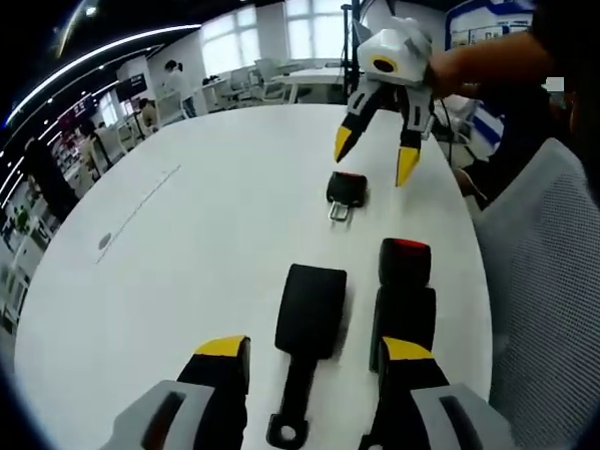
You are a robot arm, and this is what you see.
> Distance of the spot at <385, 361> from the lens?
~7.7 cm
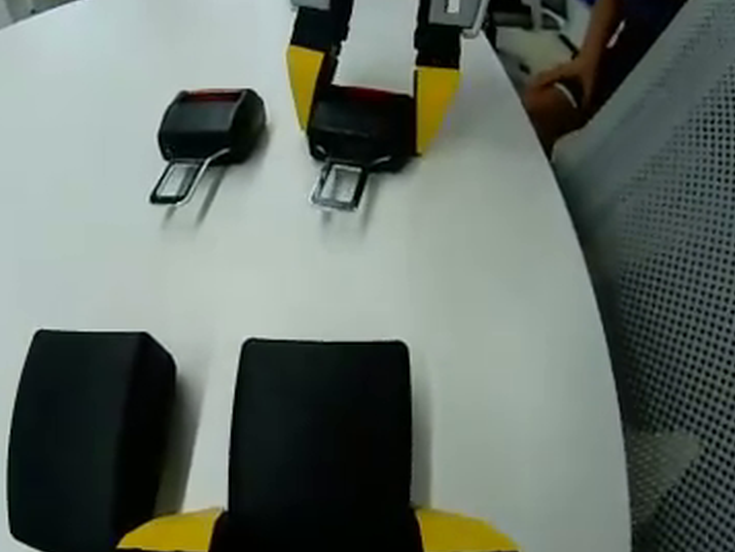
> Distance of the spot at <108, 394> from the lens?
~11.1 cm
